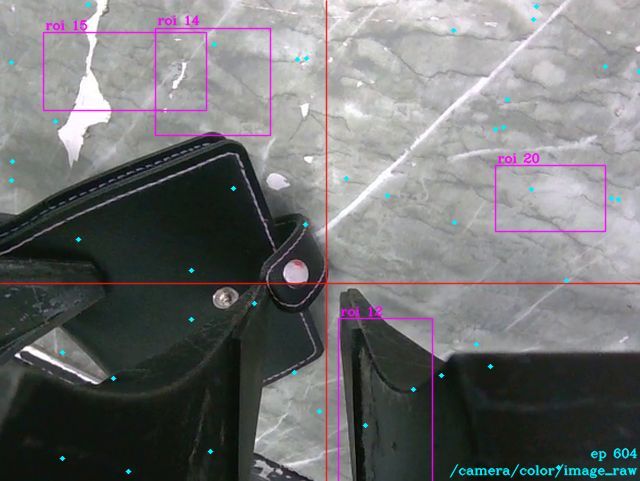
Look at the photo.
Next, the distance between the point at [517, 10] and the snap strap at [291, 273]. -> 0.110 metres
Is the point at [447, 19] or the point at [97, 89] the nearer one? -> The point at [447, 19]
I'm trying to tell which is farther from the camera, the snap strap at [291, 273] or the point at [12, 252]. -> The snap strap at [291, 273]
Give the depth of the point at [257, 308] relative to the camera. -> 0.126 metres
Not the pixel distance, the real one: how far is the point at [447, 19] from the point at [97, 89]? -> 0.131 metres
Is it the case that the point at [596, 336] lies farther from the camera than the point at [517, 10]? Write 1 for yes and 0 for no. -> 1
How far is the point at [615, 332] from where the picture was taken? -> 0.162 metres
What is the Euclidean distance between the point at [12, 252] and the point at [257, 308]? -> 0.068 metres
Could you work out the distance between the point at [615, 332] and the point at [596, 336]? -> 0.006 metres
